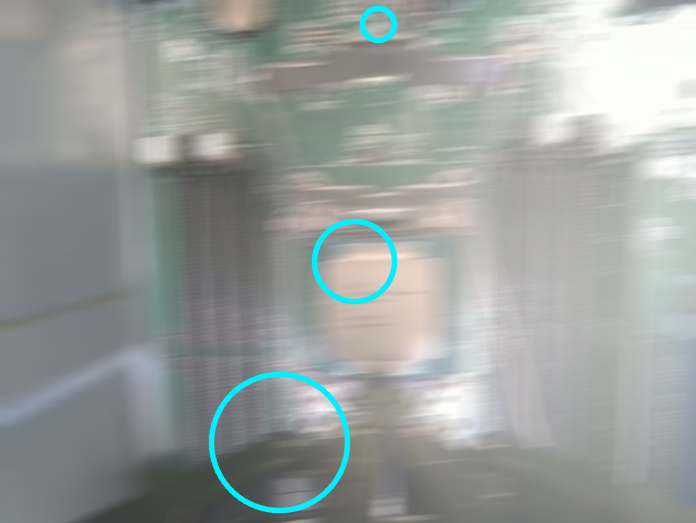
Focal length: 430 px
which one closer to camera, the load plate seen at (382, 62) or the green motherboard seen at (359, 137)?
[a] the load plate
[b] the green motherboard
a
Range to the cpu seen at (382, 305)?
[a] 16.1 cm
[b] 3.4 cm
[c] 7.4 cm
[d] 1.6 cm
a
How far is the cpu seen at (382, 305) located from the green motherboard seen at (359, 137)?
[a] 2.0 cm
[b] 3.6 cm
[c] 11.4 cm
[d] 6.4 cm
d
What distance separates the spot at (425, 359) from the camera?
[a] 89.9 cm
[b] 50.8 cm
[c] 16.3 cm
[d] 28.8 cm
c
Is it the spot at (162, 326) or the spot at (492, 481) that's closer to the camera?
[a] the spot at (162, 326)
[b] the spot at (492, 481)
b
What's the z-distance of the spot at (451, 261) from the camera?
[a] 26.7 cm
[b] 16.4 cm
b
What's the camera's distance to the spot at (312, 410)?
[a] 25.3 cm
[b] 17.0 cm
b
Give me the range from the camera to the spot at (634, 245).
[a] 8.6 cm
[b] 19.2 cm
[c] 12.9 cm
c
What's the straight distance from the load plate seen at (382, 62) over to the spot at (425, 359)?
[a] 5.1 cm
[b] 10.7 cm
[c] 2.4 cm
b
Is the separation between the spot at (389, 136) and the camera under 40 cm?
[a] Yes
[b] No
a
